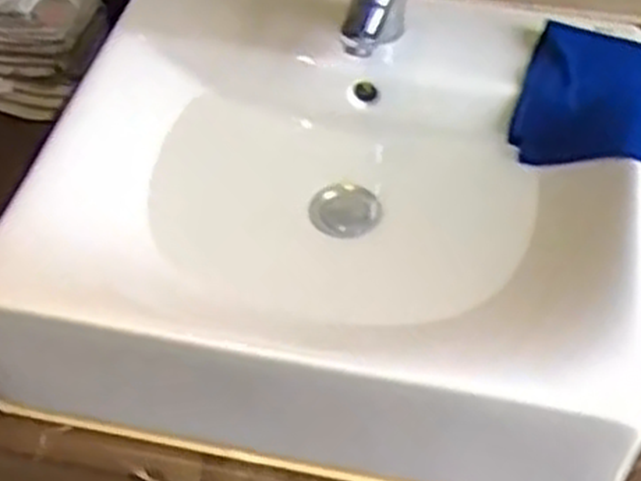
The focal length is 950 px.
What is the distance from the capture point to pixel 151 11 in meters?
0.852

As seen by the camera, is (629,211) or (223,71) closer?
(629,211)

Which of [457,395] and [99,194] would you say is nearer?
[457,395]

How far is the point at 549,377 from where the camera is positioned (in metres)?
0.622

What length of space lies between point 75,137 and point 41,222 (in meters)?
0.085

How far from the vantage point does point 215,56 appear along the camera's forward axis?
0.829m

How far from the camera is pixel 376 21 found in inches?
30.77

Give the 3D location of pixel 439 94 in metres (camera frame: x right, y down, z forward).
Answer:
(0.103, -0.127, 0.836)

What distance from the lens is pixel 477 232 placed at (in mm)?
798

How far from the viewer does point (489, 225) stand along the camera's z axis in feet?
2.616

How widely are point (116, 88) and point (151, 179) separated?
86mm

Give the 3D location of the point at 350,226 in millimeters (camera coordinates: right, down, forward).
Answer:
(25, -12, 808)

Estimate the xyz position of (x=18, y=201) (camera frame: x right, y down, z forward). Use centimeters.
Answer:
(-22.2, -2.9, 69.9)

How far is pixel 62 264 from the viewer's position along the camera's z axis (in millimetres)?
687

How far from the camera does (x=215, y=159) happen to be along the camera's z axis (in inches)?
31.26

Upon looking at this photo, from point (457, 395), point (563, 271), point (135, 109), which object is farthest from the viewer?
point (135, 109)

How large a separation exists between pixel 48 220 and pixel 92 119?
0.349 feet

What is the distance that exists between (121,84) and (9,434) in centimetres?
29.7

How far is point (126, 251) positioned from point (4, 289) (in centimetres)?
9.7

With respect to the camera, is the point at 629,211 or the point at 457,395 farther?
the point at 629,211

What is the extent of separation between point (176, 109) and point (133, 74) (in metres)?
0.046

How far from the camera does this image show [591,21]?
0.875 m

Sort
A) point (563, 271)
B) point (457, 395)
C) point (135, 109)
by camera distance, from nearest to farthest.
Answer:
point (457, 395), point (563, 271), point (135, 109)
